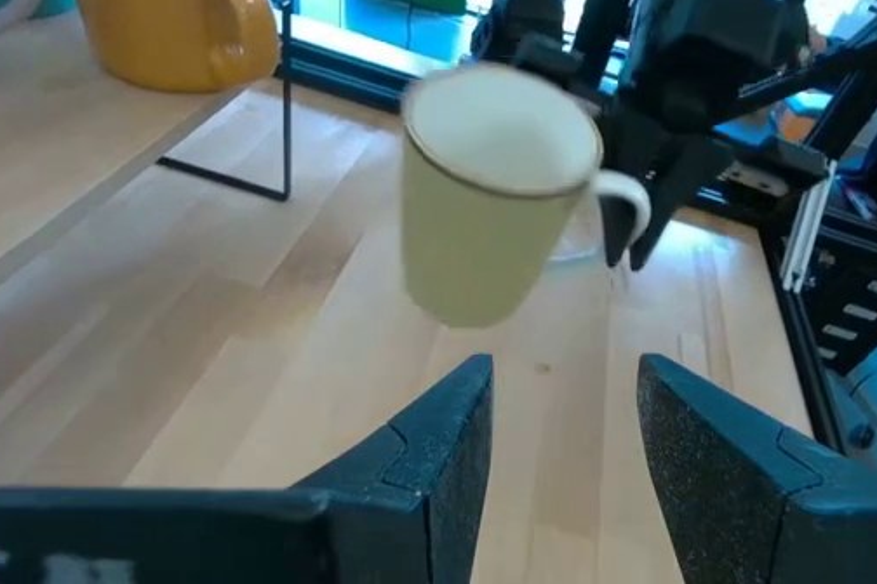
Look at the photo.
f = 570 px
**Question:** If the robot picked up the cream mug at column 500, row 139, which horizontal direction would it need to carry it to reach the amber-yellow mug at column 176, row 11?
**Answer:** left

**Question:** The cream mug at column 500, row 139 stays where it is. Does the amber-yellow mug at column 176, row 11 need to move up or down in the image to get there?
**Answer:** down

